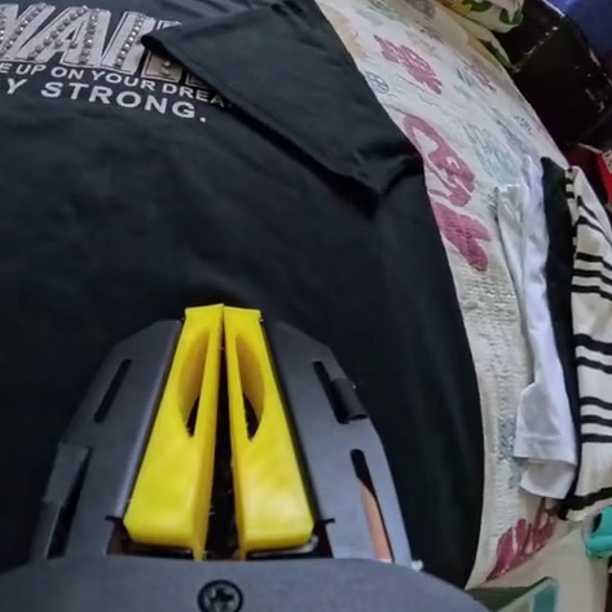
depth to the spot at (467, 475) (meters):
0.29
the spot at (133, 136) distance to camera (meters):
0.24
range to the spot at (459, 93) (meters):
0.71
the spot at (98, 312)/the spot at (48, 44) closer to camera:
spot at (98, 312)
the spot at (459, 93) → the spot at (523, 463) length (meters):
0.72
the spot at (523, 463) depth from viewpoint (meters):
0.36
